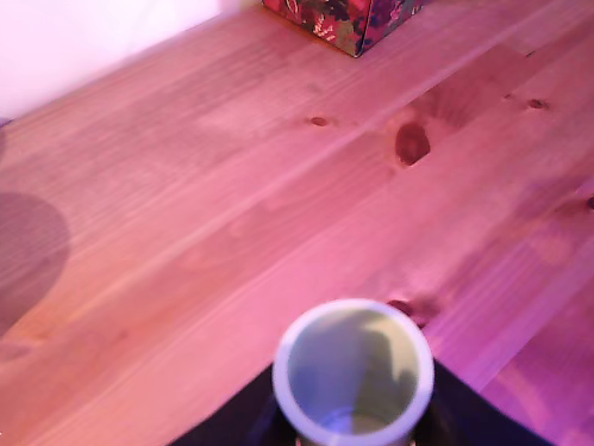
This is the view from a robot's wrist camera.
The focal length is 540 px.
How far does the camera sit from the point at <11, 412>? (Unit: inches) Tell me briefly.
Maybe 11 inches.
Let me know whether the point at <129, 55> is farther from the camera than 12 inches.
yep
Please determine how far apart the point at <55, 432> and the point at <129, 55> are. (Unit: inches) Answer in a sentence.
I get 12 inches.
